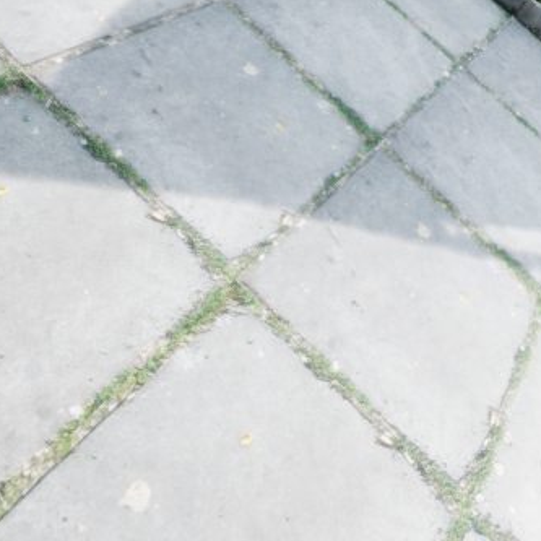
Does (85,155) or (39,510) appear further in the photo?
(85,155)

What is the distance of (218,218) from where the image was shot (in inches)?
70.0

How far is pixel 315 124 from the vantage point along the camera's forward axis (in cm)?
215

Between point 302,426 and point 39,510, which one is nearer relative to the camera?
point 39,510

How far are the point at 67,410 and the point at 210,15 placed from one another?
1.69m

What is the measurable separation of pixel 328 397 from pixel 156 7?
1.69 meters

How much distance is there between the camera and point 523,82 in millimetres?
2968

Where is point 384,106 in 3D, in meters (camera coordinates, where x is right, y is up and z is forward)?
(0.54, 0.79, 2.37)

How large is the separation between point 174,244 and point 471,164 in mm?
1541

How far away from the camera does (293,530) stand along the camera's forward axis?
1466 mm

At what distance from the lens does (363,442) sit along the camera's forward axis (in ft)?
5.36

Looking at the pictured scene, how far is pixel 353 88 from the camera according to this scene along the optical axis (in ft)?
7.67

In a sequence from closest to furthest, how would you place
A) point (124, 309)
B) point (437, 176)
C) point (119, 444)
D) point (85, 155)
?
1. point (119, 444)
2. point (124, 309)
3. point (85, 155)
4. point (437, 176)

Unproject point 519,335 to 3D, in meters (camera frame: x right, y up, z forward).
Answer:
(0.99, -0.25, 2.06)

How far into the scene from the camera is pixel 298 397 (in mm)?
1619

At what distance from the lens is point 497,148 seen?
8.39 ft

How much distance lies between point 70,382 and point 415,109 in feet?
6.31

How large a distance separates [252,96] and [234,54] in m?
0.24

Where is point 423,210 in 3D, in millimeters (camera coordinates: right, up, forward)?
(653, 264, 2159)

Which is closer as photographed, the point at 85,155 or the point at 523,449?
the point at 85,155

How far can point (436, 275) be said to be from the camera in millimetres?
2030

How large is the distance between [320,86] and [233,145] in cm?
61

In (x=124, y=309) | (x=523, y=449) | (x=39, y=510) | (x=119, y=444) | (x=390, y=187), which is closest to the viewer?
(x=39, y=510)
